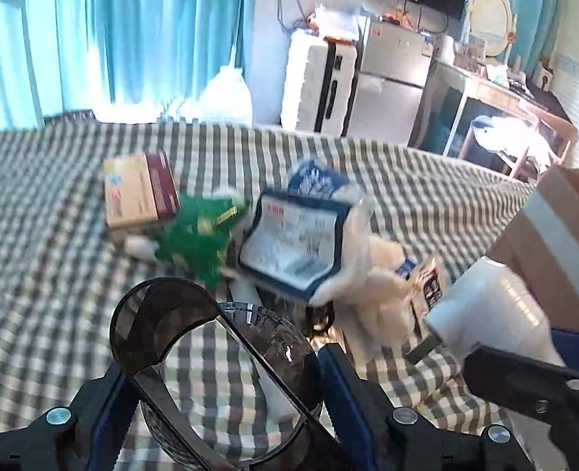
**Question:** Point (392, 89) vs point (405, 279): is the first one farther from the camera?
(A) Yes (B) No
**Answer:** A

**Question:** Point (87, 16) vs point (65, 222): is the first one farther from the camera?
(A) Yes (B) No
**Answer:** A

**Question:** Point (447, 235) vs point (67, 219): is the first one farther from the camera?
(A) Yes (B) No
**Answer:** A

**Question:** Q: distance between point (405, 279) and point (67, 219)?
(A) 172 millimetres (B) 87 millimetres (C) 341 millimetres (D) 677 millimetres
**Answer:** C

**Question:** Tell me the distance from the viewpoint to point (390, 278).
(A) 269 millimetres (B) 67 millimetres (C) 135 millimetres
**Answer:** A

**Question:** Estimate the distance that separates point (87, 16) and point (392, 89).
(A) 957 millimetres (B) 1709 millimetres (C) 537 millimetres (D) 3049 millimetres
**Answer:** B

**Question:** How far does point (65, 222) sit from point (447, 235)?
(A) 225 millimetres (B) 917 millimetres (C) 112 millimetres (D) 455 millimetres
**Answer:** D

